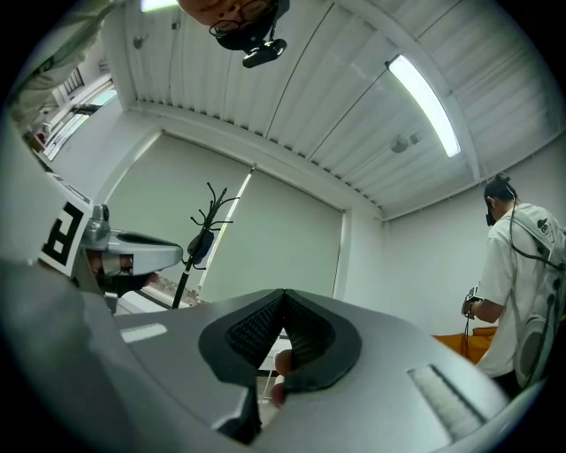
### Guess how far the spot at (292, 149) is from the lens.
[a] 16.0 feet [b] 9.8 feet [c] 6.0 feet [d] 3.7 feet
c

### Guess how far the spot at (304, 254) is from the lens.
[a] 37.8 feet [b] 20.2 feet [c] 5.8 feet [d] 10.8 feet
c

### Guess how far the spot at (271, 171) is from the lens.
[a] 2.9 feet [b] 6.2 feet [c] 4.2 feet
b

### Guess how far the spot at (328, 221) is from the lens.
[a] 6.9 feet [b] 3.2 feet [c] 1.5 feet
a

